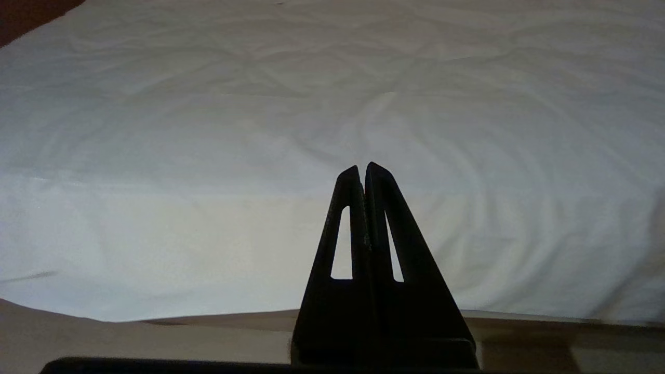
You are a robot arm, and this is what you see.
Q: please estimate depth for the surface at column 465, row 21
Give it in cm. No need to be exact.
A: 65 cm.
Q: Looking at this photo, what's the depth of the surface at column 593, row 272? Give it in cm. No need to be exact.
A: 42 cm.
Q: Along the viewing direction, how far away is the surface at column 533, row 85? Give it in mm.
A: 467 mm.
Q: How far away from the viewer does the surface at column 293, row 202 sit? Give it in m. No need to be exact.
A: 0.39 m.
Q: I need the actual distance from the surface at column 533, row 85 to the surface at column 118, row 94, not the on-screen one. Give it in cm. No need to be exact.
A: 59 cm.
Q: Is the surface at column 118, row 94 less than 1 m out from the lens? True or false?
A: True.
